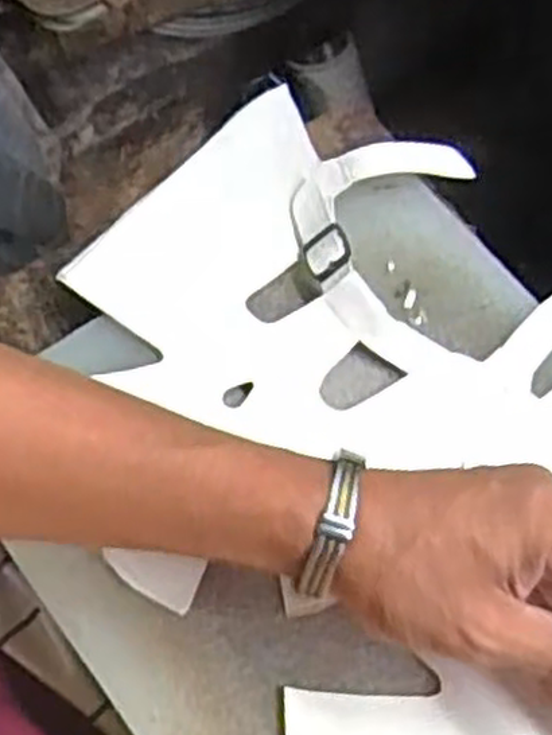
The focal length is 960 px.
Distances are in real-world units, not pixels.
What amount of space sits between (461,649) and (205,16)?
733mm

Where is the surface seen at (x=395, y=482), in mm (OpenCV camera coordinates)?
(46, 44, 364)

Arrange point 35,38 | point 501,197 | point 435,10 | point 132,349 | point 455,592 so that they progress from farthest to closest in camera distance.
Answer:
point 501,197, point 435,10, point 35,38, point 132,349, point 455,592

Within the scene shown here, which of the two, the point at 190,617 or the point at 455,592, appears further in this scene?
the point at 190,617

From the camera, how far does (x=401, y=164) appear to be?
51.1 centimetres

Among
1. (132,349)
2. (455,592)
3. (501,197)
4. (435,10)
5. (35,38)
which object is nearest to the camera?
(455,592)

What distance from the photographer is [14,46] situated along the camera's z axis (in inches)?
24.66

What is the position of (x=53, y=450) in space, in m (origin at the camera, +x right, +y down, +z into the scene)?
(-0.076, 0.029, 0.331)

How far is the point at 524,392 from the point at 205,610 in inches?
7.16

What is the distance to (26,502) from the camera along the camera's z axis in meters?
0.337

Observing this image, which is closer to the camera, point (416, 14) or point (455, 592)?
point (455, 592)

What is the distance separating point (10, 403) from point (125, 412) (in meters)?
0.042

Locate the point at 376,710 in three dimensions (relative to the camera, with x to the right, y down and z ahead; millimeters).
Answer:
(43, 146, 397)

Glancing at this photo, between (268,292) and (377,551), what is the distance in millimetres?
183

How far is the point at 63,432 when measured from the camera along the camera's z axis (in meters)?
0.334

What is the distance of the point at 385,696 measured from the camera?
1.316 ft

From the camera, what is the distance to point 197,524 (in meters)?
0.345

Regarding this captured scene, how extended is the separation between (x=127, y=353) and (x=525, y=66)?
764 millimetres

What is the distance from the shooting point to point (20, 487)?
333 mm

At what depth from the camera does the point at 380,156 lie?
0.507 meters

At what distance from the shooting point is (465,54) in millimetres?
1070

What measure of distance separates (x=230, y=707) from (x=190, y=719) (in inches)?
0.69

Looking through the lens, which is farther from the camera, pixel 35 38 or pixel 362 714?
pixel 35 38
